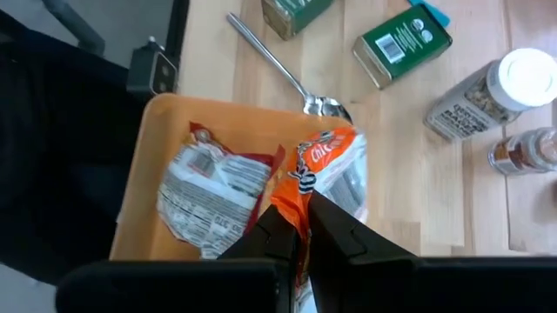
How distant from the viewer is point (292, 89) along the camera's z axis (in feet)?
1.041

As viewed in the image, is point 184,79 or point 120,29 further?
point 120,29

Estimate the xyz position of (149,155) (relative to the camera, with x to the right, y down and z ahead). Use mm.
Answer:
(-116, 0, 256)

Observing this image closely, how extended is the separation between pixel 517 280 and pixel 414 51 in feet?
0.995

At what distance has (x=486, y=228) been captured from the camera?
284mm

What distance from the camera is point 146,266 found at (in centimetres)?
3.6

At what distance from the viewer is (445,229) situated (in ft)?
0.936

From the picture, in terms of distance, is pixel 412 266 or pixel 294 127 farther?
pixel 294 127

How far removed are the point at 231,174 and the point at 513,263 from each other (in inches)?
8.25

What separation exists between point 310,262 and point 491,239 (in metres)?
0.282

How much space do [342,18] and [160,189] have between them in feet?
0.901

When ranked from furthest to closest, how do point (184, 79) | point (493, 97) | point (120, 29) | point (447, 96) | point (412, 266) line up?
point (120, 29), point (184, 79), point (447, 96), point (493, 97), point (412, 266)

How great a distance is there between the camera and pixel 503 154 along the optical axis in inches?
10.86

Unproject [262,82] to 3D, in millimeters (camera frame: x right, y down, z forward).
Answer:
(-17, -82, 319)

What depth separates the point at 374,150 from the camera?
0.991ft

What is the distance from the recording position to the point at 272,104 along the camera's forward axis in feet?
1.032

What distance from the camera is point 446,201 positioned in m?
0.290
